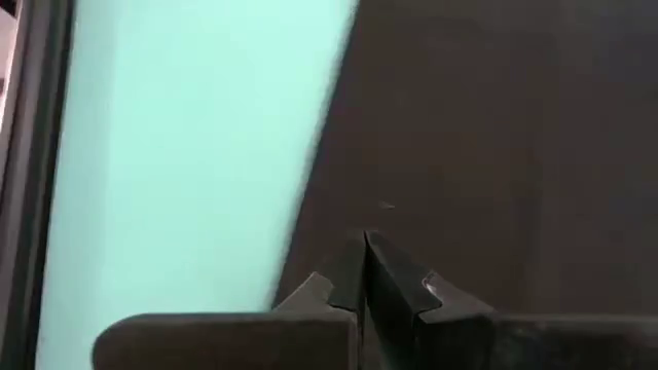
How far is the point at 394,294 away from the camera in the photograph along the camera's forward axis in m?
0.07

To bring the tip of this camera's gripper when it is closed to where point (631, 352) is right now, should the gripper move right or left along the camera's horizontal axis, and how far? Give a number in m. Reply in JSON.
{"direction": "right", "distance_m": 0.023}

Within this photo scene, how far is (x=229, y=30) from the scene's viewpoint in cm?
16.2

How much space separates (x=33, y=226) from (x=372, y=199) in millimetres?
149

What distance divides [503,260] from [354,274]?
100mm

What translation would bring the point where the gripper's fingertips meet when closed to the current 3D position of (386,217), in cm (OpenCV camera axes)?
(1.3, -0.6, 3.3)

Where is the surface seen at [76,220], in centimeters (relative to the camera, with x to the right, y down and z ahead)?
(-11.1, 1.5, 14.3)

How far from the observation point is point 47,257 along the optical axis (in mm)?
140

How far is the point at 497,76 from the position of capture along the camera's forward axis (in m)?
0.16

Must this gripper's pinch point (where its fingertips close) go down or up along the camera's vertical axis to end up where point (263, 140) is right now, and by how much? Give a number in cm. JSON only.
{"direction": "up", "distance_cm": 4.0}

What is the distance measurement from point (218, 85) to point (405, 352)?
0.14 meters

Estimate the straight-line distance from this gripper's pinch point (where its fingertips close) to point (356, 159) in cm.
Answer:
4.9

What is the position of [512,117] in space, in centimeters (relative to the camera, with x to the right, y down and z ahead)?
(8.6, -3.3, 15.7)

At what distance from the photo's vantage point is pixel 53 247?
141mm

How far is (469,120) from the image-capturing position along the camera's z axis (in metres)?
0.16

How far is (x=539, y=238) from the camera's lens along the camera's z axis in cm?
14.6

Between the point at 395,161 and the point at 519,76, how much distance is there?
0.08 m

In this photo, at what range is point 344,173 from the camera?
0.477 feet

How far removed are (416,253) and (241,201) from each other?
3.03 inches

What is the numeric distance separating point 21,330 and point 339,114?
6.22 inches

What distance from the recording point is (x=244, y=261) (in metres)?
0.13

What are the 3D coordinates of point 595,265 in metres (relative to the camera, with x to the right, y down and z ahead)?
(0.114, 0.034, 0.142)
